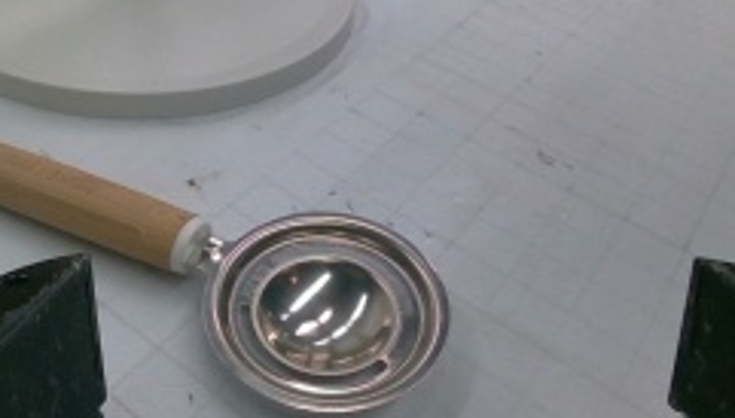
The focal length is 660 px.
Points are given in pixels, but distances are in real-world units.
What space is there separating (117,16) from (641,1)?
29.4cm

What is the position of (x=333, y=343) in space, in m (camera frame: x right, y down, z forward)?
(-0.010, 0.039, 0.192)

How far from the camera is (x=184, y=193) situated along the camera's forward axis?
23.9cm

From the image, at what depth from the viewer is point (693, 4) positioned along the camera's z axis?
412 millimetres

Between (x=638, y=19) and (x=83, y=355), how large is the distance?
375 mm

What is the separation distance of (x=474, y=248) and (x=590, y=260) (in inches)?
1.71

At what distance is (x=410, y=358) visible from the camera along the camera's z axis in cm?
19.0

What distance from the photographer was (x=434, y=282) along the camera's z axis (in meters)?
0.210

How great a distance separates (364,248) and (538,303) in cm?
6.3

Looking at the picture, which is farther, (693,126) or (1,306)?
(693,126)

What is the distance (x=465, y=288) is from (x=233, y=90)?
12.5 centimetres

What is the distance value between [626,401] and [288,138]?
155mm

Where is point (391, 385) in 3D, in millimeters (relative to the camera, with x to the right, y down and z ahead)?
(7, 50, 183)

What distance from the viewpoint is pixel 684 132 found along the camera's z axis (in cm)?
31.5

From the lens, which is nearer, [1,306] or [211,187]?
[1,306]

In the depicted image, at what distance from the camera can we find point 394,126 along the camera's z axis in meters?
0.286

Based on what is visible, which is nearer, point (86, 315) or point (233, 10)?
point (86, 315)

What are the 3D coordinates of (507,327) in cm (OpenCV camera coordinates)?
(4.6, 3.9, 21.9)

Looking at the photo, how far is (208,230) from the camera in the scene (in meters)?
0.208

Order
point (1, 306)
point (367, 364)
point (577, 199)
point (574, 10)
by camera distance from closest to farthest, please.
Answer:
point (1, 306), point (367, 364), point (577, 199), point (574, 10)

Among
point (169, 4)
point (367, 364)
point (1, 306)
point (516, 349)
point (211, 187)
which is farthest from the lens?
point (169, 4)

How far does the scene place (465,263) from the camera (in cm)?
23.7

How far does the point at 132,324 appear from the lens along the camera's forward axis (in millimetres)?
197
